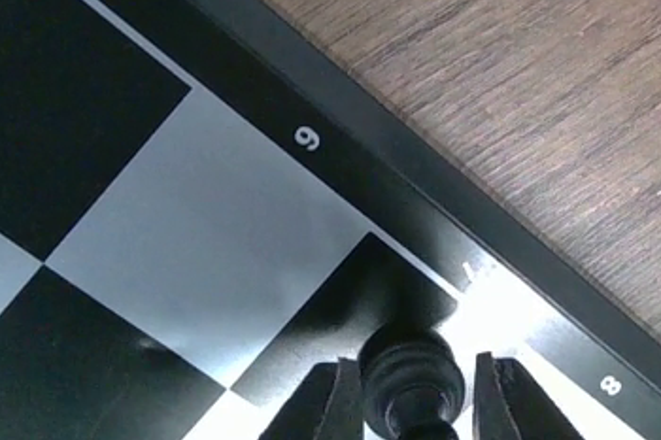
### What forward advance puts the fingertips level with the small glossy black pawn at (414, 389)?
0.007 meters or so.

